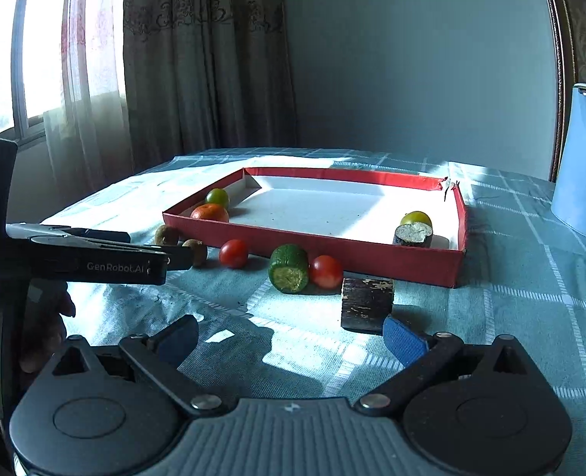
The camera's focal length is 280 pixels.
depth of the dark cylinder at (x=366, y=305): 17.0 centimeters.
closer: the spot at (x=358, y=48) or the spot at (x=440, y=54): The spot at (x=440, y=54).
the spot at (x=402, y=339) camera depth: 10.3 centimeters.
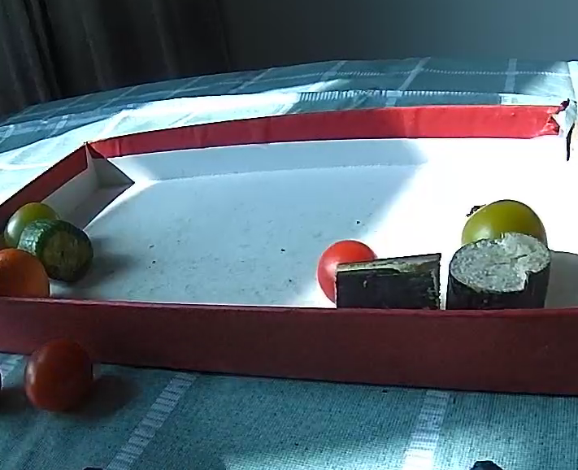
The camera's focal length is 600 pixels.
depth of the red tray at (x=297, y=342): 19.2 centimeters.
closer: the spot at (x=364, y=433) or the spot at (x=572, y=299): The spot at (x=364, y=433).
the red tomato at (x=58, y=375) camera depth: 20.5 centimeters.
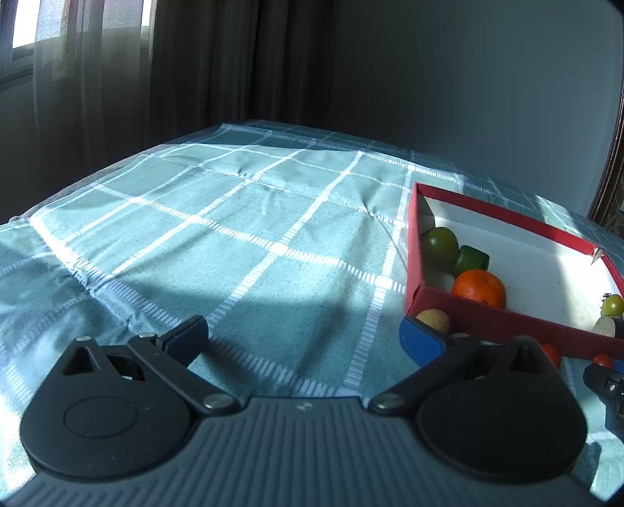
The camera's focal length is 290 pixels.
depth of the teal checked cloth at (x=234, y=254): 22.4 centimeters.
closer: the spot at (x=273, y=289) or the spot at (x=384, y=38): The spot at (x=273, y=289).
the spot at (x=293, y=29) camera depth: 92.8 centimeters.
